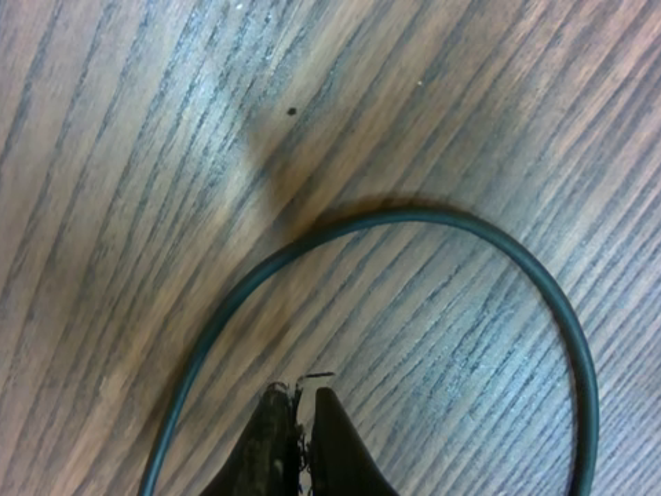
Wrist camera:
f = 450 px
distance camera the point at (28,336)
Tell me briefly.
Roughly 113 millimeters from the viewpoint.

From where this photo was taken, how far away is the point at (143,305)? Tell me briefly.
The point at (143,305) sits about 112 millimeters away.

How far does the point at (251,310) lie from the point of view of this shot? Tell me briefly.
Around 113 millimeters.

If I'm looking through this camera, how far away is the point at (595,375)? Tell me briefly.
I'd say 121 millimeters.

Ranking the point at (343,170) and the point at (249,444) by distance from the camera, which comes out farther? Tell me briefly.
The farther one is the point at (343,170).

